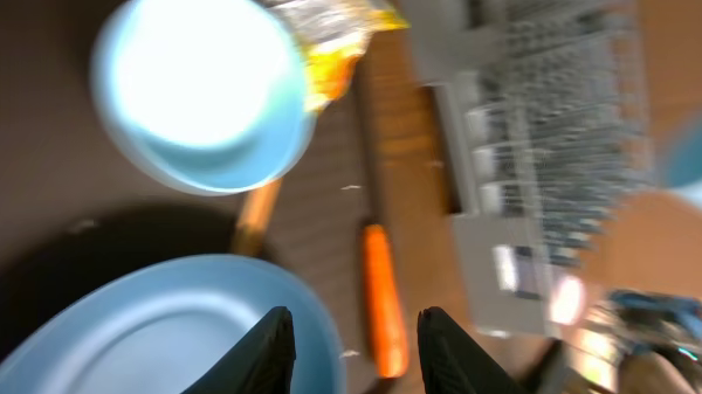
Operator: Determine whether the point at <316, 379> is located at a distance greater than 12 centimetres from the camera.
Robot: Yep.
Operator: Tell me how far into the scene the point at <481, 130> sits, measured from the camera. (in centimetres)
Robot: 38.4 centimetres.
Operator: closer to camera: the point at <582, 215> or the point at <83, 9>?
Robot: The point at <83, 9>.
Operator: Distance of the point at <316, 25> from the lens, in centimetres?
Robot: 27.2 centimetres.
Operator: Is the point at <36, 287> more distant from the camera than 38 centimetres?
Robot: Nope.
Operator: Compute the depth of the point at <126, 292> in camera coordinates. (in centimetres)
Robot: 20.4 centimetres.
